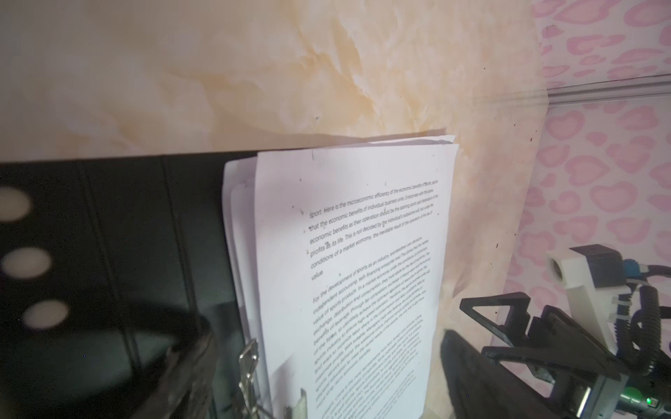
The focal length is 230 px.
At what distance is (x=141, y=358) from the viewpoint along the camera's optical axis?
0.082 meters

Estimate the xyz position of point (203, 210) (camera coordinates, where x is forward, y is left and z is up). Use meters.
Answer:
(0.087, 0.046, 0.000)

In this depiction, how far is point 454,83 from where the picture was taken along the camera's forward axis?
21.3 cm

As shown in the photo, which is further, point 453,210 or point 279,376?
point 453,210

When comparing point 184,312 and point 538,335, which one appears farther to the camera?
point 538,335

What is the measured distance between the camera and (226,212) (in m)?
0.091

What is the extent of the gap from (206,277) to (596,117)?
2.954 ft

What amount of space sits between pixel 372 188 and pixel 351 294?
0.217 ft

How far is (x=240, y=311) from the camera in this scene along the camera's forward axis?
0.340 feet

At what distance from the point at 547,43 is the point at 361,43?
0.578m

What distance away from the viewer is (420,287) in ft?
0.745

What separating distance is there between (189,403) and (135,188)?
70 mm

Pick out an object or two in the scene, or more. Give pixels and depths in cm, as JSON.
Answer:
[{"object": "files", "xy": [355, 271], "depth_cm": 15.3}, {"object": "metal clip strip", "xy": [250, 374], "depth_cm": 10.7}]

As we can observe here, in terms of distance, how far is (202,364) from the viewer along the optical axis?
84 millimetres

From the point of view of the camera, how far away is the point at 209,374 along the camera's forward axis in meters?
0.088

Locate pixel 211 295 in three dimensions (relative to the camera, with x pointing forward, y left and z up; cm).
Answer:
(9.4, 4.6, -3.3)

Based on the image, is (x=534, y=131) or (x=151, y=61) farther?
(x=534, y=131)

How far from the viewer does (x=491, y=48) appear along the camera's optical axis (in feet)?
0.852
